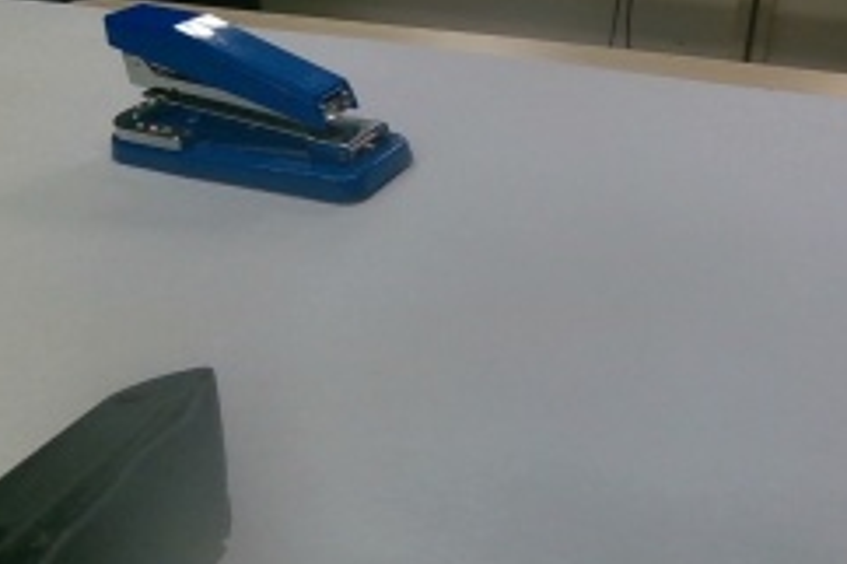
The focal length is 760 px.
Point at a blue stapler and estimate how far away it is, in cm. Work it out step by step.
Position in the image: (243, 120)
Edge pixels: (241, 185), (266, 44)
Size in pixels = √((266 − 241)² + (185 − 44)²) = 143 px
Real size ≈ 5.8 cm
Distance = focal length × real size ÷ size in pixels = 760 × 5.8 ÷ 143 = 30.8 cm
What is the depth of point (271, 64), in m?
0.300
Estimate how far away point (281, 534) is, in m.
0.174
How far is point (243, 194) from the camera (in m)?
0.307
